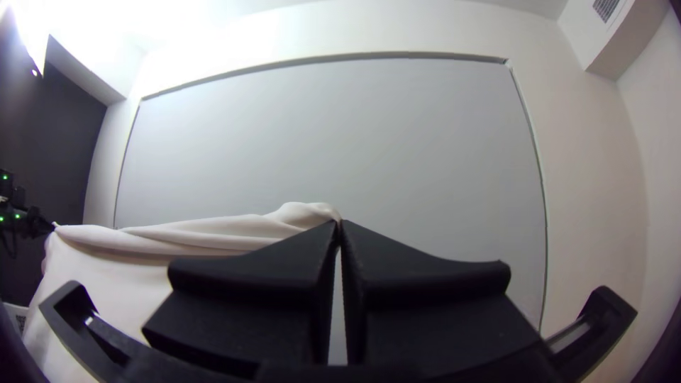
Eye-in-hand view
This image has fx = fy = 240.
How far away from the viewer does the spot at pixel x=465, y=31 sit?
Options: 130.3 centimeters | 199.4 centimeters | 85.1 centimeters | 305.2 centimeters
85.1 centimeters
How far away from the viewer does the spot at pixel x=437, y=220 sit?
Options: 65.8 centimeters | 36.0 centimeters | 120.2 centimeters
65.8 centimeters
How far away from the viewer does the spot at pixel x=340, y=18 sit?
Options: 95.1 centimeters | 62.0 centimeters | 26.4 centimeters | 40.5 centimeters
95.1 centimeters
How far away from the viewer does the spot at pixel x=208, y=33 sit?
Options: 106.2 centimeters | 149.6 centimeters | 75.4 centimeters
106.2 centimeters
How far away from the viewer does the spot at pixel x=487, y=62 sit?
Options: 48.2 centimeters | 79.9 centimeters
79.9 centimeters
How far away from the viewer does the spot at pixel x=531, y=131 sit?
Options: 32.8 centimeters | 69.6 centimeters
69.6 centimeters
